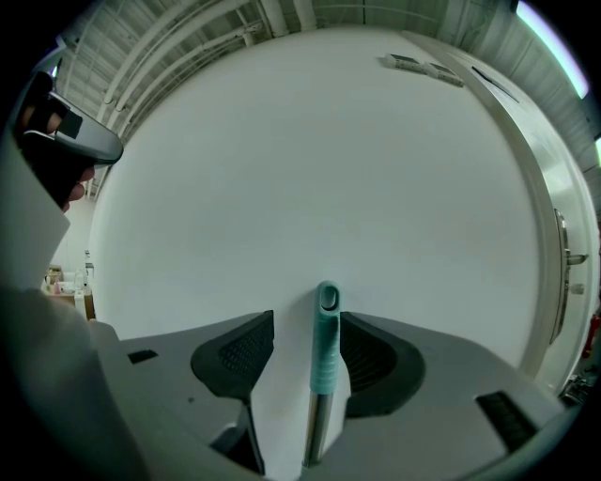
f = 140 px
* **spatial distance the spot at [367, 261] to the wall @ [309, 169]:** 11.3 centimeters.
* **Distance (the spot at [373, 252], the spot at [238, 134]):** 25.1 centimeters.
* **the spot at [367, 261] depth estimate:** 12.3 centimeters.
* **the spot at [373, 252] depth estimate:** 12.3 centimeters.
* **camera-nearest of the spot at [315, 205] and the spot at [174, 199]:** The spot at [315, 205].
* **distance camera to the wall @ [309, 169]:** 14.7 centimeters.
